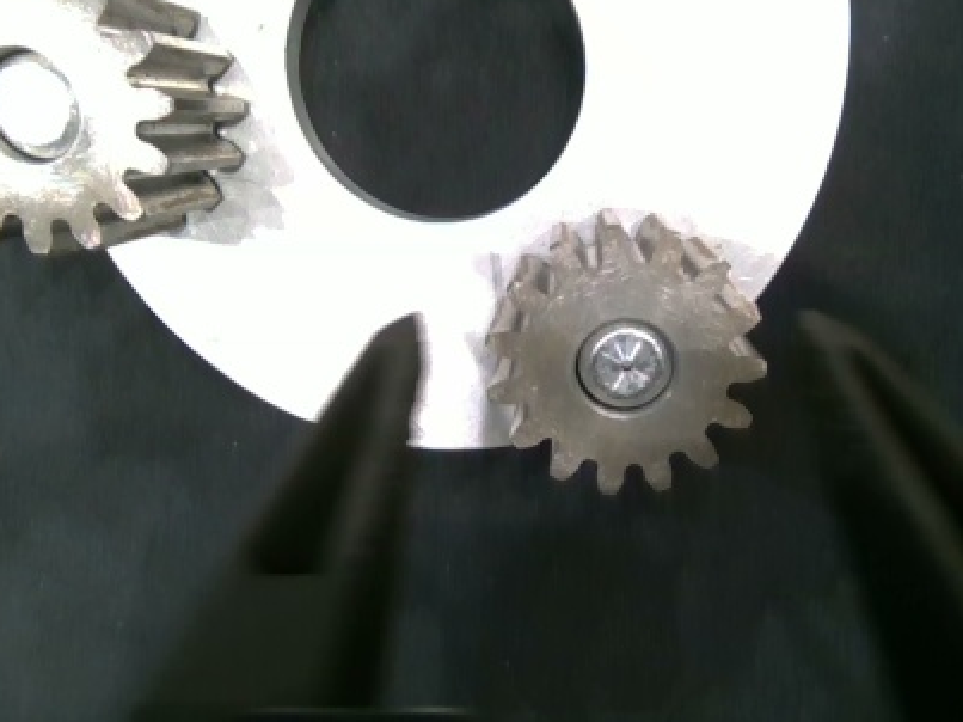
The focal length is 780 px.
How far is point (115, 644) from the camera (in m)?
0.17
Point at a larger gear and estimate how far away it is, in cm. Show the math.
Pixel: (627, 359)
Edge pixels: (499, 313), (731, 387)
Span in the image = √((731 - 499)² + (387 - 313)²) = 244 px
Physical span ≈ 3.8 cm
Distance from the camera = focal length · physical span / span in the image = 780 · 3.8 / 244 = 12.1 cm
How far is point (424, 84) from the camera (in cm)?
13.6
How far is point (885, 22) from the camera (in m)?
0.13
